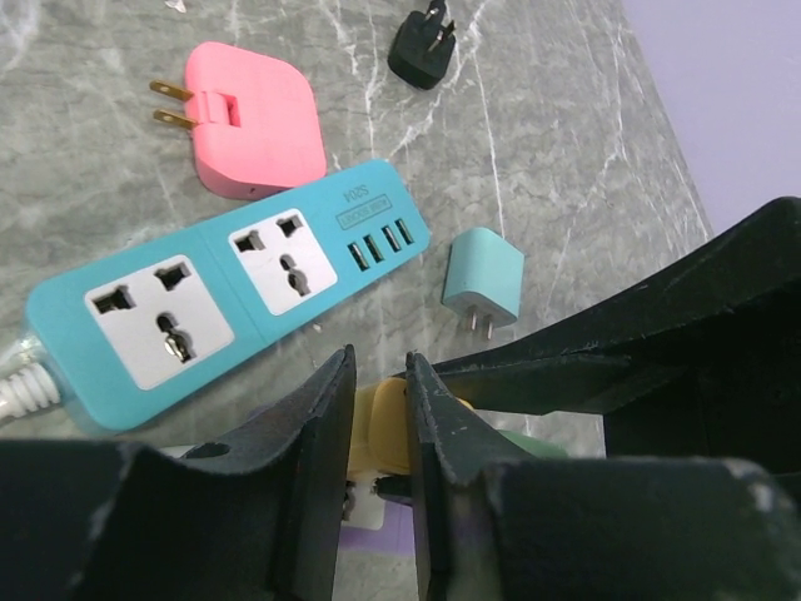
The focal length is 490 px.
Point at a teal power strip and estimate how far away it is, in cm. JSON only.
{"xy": [138, 326], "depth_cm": 14.7}
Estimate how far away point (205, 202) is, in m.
0.20
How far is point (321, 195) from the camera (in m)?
0.20
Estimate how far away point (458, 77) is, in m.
0.34
